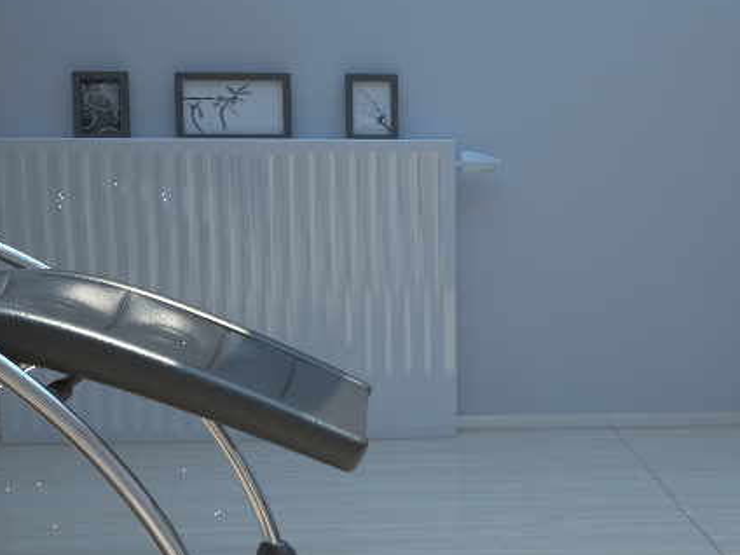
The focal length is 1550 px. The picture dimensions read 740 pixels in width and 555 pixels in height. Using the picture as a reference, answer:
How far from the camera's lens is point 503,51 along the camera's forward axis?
4.23 m

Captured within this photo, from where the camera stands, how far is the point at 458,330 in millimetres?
4280

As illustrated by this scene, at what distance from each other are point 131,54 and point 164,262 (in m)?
0.56

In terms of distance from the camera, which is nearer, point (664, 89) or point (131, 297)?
point (131, 297)

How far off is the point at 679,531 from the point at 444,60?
1.67 m

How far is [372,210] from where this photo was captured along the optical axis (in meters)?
4.14

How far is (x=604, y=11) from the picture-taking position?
4.22m

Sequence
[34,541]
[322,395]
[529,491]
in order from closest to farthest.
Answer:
[322,395] < [34,541] < [529,491]

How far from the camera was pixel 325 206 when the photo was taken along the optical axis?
414 centimetres

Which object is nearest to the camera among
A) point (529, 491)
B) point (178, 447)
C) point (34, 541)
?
point (34, 541)

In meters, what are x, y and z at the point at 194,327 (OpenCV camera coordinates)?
(-0.29, 0.08, 2.63)

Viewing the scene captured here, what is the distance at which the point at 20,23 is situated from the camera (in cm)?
424

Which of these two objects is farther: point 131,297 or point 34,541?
point 34,541

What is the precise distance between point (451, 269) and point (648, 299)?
577mm

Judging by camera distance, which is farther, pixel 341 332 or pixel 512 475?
pixel 341 332

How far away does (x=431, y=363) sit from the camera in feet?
13.7

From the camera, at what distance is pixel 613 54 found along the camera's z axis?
13.9ft

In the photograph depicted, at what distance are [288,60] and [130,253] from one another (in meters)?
0.67

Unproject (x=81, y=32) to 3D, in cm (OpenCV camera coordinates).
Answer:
(-75, -64, 424)

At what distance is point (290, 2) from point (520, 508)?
5.35ft

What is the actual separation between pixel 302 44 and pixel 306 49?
0.02 metres

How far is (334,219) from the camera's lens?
414 centimetres

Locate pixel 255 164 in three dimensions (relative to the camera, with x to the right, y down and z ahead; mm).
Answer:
(-293, -291, 4131)
